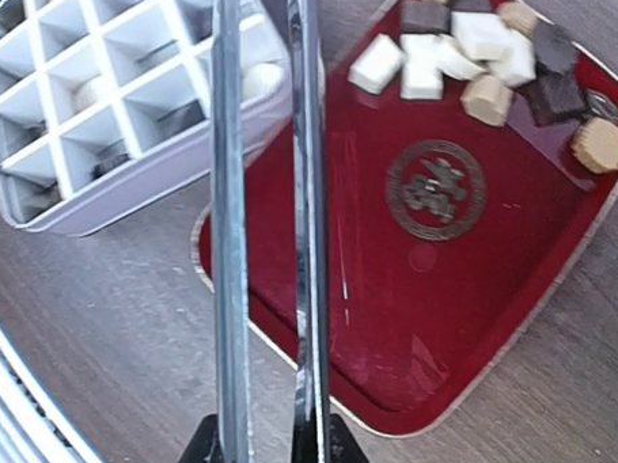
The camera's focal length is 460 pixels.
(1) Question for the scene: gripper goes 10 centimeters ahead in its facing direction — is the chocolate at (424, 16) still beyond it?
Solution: yep
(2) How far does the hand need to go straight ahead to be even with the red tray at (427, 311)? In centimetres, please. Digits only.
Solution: 12.2
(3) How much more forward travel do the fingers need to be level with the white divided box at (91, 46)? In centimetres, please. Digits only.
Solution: 20.2
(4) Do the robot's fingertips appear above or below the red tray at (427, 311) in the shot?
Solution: below
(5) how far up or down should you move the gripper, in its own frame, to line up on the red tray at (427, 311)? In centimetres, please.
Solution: down: 6.6
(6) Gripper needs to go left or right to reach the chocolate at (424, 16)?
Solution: right
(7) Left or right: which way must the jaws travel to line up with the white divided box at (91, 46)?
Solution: left
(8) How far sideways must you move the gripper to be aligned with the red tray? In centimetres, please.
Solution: right: 8.4
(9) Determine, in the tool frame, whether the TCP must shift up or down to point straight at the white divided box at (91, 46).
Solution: up
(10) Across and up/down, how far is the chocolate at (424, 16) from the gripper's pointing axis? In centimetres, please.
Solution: right: 8.6; up: 8.0
